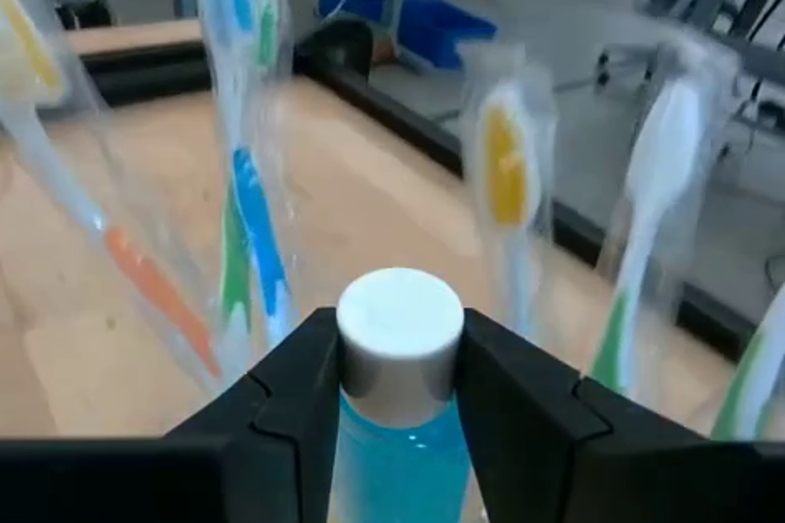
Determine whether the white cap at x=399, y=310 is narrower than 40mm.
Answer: Yes.
